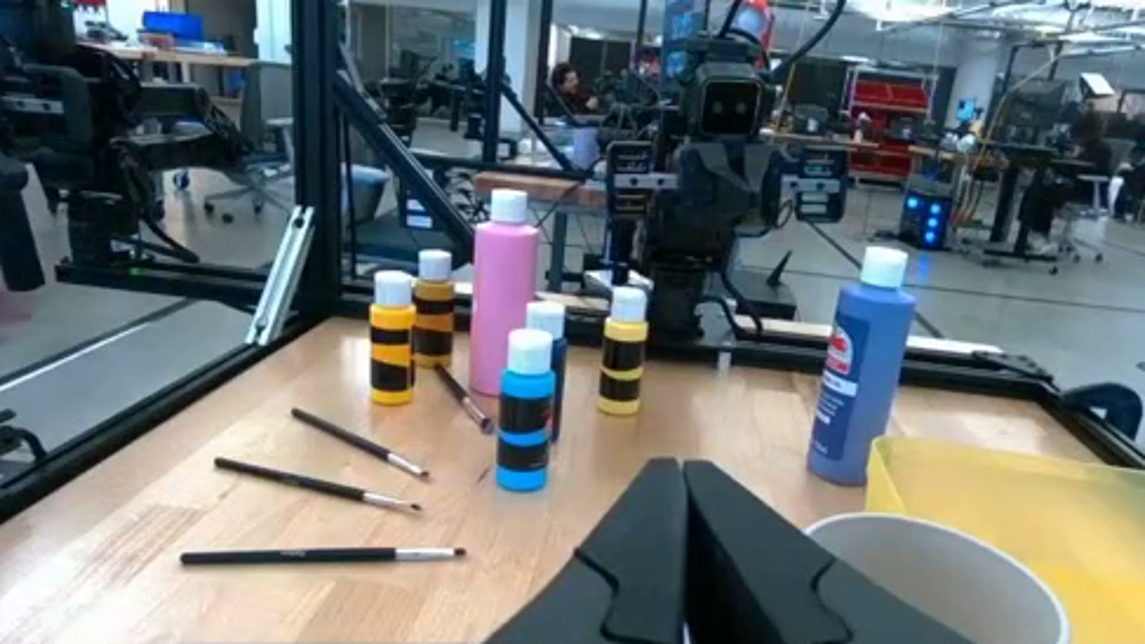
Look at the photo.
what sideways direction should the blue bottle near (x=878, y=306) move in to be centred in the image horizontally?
Left
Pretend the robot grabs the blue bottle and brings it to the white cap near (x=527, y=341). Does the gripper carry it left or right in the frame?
Left
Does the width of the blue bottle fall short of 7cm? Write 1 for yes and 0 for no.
1
